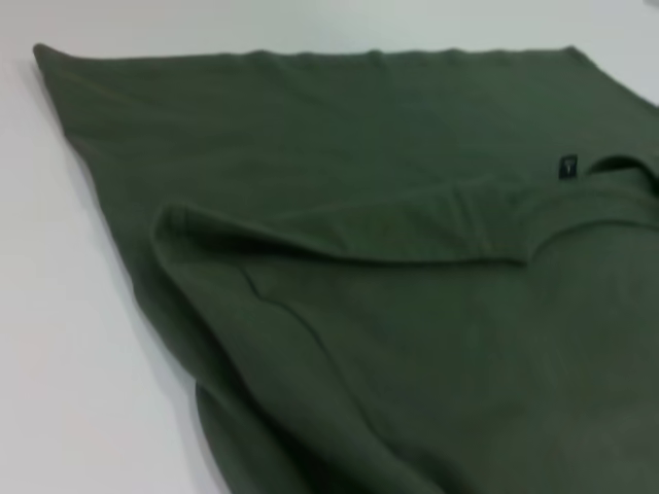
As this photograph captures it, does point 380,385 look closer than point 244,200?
Yes

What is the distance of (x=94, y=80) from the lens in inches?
16.15

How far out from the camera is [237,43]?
19.92 inches

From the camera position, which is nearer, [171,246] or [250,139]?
[171,246]

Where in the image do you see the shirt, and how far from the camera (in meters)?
[412,308], 0.302 meters

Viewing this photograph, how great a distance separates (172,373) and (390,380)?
9.0 cm

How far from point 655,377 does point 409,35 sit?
0.41 m

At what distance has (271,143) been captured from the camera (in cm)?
39.8

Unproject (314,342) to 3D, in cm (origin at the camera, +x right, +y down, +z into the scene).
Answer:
(-0.3, 4.0, 27.3)

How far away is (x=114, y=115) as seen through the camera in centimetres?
38.4

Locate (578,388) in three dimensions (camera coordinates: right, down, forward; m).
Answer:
(0.115, 0.062, 0.284)

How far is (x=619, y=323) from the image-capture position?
12.75 inches

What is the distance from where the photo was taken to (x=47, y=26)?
462 millimetres

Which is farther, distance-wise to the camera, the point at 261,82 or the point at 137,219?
the point at 261,82

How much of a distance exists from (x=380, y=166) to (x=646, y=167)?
205mm

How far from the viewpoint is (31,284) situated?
0.883ft

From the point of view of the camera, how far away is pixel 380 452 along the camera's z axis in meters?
0.23

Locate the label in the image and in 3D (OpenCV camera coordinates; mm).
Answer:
(567,165), at (172, -60, 444)

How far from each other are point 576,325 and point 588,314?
1.5 cm
